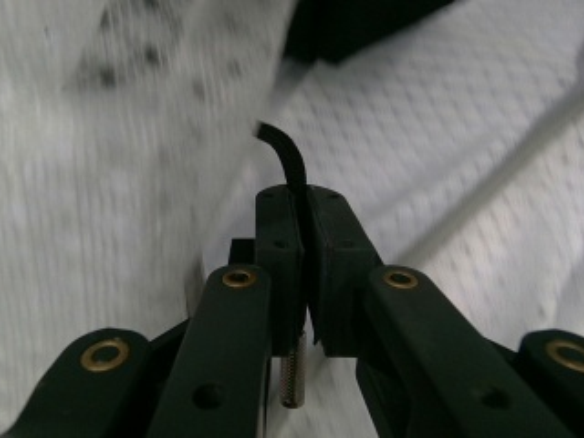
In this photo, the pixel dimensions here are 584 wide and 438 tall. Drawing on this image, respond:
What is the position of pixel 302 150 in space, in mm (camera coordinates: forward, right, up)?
(137, 3, 24)

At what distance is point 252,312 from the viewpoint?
0.212 feet

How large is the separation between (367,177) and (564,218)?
62 millimetres

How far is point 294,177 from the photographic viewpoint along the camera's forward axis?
0.11 m

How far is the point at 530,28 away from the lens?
14.4 cm

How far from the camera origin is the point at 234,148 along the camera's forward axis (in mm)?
124

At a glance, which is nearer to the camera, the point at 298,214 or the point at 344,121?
the point at 298,214

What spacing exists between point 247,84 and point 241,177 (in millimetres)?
34

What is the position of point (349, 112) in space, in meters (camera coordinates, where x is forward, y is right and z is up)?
(0.139, 0.020, 0.037)

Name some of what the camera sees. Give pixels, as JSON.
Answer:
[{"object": "thin black cord", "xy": [285, 154]}]

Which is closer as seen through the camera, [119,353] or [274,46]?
[119,353]

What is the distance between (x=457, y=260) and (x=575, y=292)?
0.04m

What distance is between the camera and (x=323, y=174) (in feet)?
0.44

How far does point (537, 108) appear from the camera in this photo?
5.34 inches

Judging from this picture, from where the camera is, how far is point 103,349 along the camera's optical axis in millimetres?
60

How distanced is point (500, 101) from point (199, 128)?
10.2 centimetres

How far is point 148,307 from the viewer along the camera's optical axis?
12.5 cm
